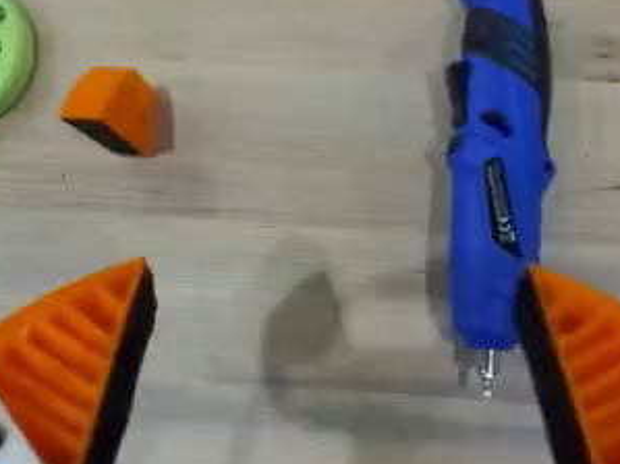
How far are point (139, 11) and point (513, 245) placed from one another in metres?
0.249

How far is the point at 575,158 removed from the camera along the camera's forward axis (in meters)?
0.420

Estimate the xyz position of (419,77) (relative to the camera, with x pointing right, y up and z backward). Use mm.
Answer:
(62, 87, -429)

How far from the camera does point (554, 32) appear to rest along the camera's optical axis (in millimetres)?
428

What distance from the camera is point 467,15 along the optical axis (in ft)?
1.335

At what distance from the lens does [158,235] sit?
0.428 meters

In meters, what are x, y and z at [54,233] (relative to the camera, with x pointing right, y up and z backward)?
(-0.144, -0.001, -0.431)

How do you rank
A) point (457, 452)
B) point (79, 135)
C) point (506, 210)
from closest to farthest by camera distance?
point (506, 210)
point (457, 452)
point (79, 135)

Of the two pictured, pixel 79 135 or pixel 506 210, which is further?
pixel 79 135

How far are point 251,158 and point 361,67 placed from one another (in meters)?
0.081

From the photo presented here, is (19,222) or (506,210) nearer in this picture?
(506,210)

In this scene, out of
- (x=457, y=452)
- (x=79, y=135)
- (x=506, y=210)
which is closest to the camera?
(x=506, y=210)

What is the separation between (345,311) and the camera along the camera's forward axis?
16.45 inches

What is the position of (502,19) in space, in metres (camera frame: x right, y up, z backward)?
(0.100, 0.110, -0.393)

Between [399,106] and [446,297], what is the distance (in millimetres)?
110

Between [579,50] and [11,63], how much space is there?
1.037ft

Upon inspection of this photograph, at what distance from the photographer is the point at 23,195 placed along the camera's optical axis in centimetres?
43.4

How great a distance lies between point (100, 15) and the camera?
1.450 ft

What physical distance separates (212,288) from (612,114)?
243 mm

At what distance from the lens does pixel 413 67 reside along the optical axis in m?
0.429

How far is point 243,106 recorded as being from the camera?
0.432 metres

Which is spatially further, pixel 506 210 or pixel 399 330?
pixel 399 330

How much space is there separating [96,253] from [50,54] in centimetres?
11.9
